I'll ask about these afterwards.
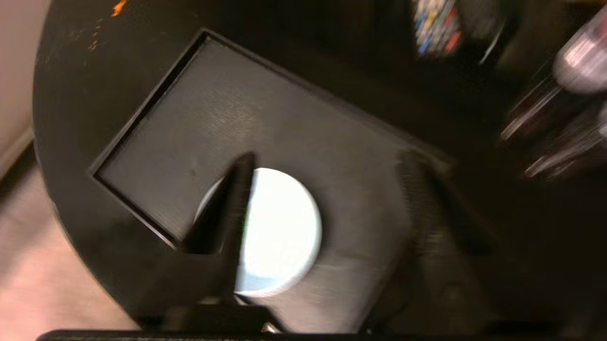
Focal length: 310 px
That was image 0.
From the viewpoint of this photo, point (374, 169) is 33.4 cm away.
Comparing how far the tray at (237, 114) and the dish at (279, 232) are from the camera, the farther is the tray.
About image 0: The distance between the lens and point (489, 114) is 33.7 cm.
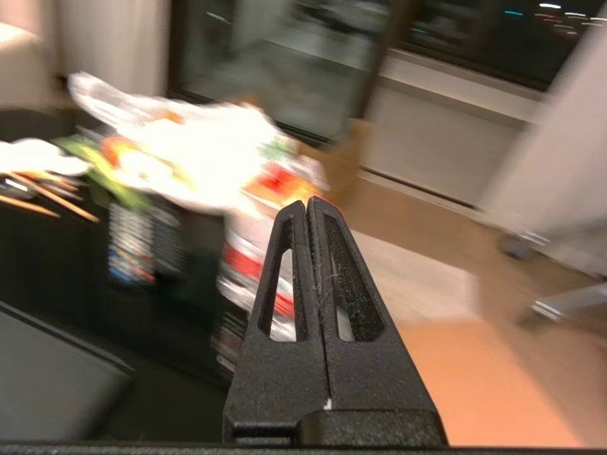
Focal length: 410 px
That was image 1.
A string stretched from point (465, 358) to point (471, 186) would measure 119.8 cm.
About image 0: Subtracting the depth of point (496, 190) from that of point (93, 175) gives 7.7 cm.
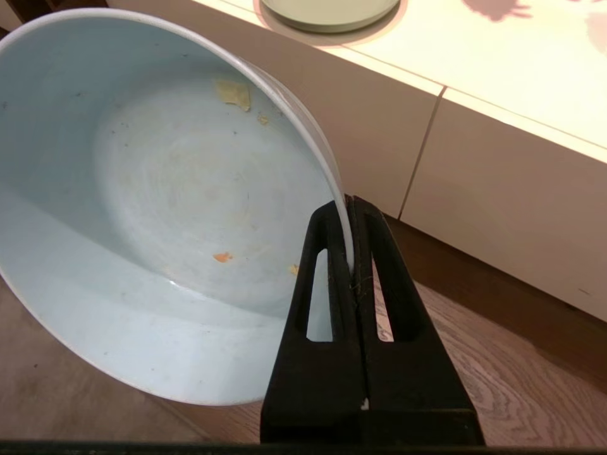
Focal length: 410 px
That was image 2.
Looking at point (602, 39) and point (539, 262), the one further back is point (539, 262).
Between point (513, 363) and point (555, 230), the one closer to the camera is point (555, 230).
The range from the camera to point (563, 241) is 52.4 cm.
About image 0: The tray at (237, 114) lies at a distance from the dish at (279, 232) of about 16.0 cm.
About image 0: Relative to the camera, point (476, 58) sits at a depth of 35.5 cm.
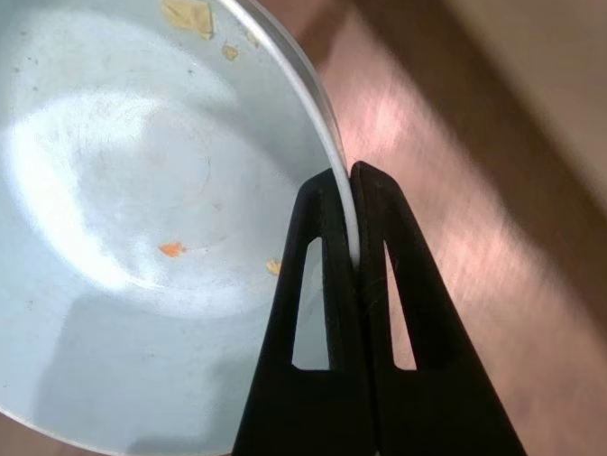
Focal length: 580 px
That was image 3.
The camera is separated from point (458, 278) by 56.4 cm.
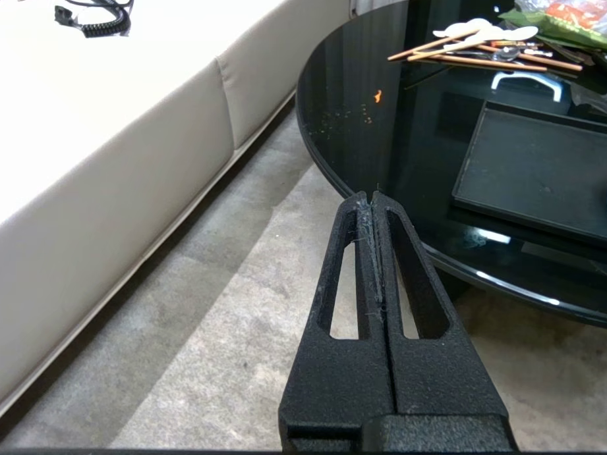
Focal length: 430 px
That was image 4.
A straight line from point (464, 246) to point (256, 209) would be 80.9 cm long.
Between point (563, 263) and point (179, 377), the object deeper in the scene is point (179, 377).
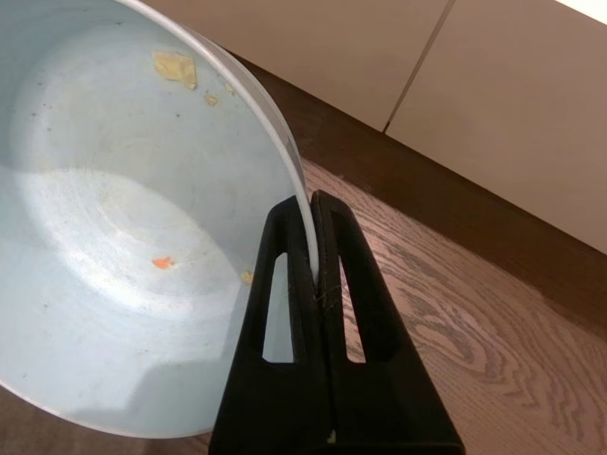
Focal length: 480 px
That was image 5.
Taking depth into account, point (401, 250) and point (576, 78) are 36.6 cm apart.
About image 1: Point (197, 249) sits 64.5 cm from the camera.
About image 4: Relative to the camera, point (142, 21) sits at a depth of 108.5 cm.
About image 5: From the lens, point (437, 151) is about 60.0 cm away.
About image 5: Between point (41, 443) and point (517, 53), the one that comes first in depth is point (517, 53).
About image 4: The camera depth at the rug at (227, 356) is 90.4 cm.
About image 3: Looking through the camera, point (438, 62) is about 56.9 cm away.
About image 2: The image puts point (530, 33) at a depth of 49.3 cm.
